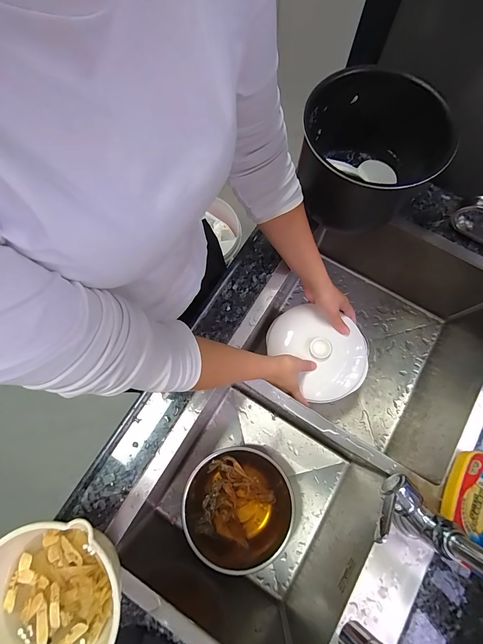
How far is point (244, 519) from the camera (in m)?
0.57
